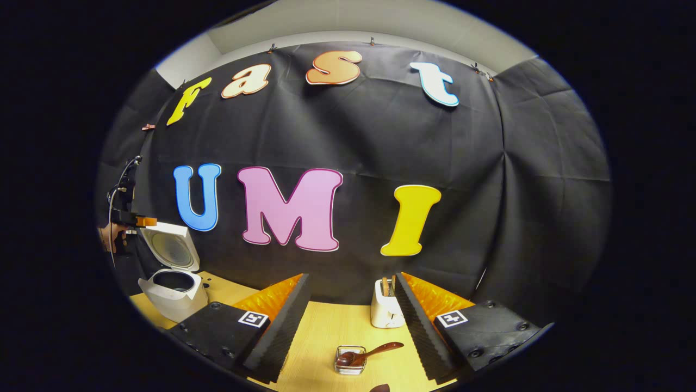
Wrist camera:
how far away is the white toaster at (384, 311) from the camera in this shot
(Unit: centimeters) 45.4 centimeters.
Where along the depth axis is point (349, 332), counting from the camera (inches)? 17.9 inches.
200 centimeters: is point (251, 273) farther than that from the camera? No.
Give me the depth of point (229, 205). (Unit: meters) 0.521 meters.
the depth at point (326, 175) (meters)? 0.526 meters.
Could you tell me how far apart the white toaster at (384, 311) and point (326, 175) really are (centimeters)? 53.7 centimeters.
